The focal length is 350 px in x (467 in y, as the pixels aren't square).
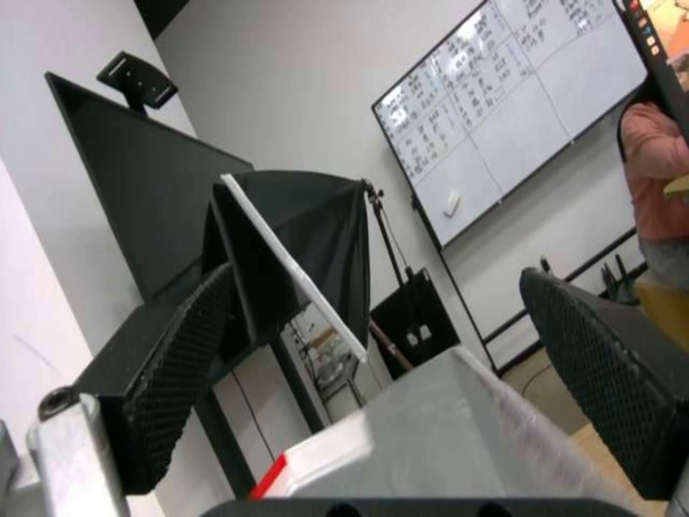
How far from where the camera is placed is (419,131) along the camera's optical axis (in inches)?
91.59

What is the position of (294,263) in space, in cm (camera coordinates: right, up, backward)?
(-17.3, -1.0, -117.3)

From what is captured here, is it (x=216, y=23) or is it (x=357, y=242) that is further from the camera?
(x=216, y=23)

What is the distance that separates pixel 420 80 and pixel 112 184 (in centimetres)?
201.0

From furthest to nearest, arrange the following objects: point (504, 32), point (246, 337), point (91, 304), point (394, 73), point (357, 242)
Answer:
point (394, 73) > point (504, 32) > point (357, 242) > point (246, 337) > point (91, 304)

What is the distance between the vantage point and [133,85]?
111.9 centimetres

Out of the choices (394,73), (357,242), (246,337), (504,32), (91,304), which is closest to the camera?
(91,304)

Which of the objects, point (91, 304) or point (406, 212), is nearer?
point (91, 304)

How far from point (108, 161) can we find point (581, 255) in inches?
113.77

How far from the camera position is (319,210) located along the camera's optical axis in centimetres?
125.4

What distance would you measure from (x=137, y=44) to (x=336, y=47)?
1.532 metres

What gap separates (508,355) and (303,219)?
2.119 m

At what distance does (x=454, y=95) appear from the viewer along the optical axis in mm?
2276

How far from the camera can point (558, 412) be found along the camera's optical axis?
1.933 meters

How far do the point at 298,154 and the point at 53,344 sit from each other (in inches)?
85.80

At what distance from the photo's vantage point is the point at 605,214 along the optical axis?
98.95 inches

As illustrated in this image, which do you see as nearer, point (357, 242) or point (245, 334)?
point (245, 334)

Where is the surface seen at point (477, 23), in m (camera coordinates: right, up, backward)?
(0.842, 1.140, -2.227)

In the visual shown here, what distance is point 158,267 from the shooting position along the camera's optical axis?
2.552ft

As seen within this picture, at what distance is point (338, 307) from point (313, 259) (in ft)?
0.491

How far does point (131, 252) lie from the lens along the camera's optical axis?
717 millimetres

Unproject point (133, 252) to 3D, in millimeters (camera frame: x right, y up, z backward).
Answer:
(-442, 12, -720)

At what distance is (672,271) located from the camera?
1341 mm
